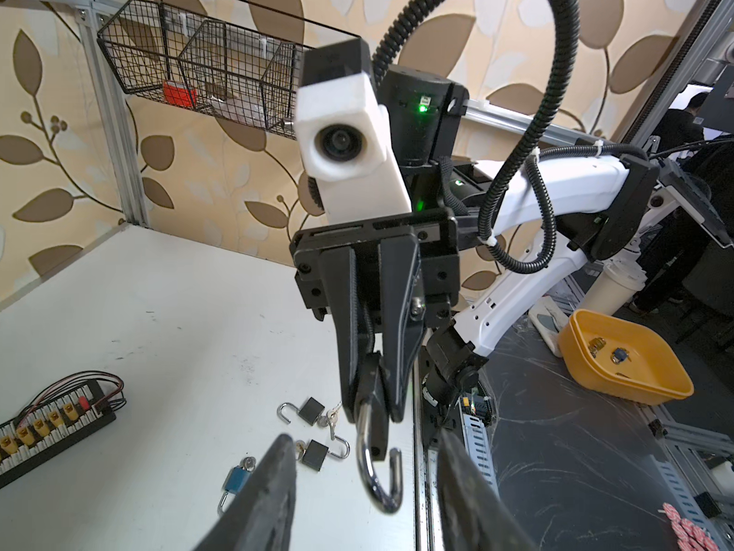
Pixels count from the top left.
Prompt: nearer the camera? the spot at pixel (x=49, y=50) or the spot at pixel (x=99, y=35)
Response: spot at pixel (x=99, y=35)

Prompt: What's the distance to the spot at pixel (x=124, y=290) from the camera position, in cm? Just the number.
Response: 59.0

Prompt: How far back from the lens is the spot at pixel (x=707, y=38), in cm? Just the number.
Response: 48.3

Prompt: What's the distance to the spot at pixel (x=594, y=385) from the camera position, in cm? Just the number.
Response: 64.5

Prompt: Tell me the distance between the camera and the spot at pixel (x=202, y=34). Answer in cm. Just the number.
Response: 55.1

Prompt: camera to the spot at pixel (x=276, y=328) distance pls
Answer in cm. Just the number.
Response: 60.6

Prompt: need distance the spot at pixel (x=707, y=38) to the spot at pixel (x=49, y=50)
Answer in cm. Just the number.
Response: 108.5

